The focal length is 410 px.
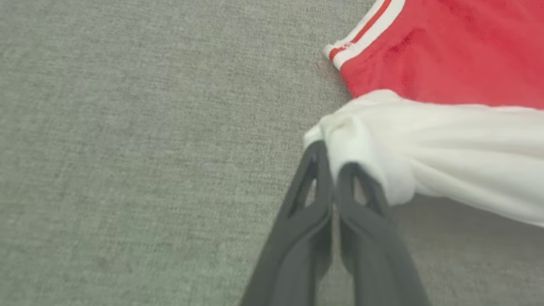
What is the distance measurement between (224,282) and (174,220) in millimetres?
28

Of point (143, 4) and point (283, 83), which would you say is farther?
point (143, 4)

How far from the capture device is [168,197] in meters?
0.16

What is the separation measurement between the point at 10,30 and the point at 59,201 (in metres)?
0.10

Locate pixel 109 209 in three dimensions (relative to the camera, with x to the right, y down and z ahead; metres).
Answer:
(-0.054, 0.019, 0.153)

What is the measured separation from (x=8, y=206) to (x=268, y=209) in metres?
0.09

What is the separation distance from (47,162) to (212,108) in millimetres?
61

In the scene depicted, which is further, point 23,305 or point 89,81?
point 89,81

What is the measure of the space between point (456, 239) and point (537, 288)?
3.5 centimetres

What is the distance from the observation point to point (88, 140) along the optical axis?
0.17 meters

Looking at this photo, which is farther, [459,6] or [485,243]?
[459,6]

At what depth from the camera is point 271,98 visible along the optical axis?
0.18 meters

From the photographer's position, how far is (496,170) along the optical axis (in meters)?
0.11

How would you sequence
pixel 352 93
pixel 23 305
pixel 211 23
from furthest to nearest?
pixel 211 23 → pixel 352 93 → pixel 23 305

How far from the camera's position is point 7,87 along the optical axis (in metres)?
0.18

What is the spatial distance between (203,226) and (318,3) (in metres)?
0.14

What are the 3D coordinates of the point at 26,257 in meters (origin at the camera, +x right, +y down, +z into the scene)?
(-0.075, 0.032, 0.145)

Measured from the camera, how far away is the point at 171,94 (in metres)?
0.18

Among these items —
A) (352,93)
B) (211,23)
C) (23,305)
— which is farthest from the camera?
(211,23)

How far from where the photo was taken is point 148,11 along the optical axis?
21.3 cm

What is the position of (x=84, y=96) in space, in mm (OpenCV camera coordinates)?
(-74, -23, 180)

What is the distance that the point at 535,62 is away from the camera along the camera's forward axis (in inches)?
7.80

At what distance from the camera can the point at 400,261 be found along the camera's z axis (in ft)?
0.23
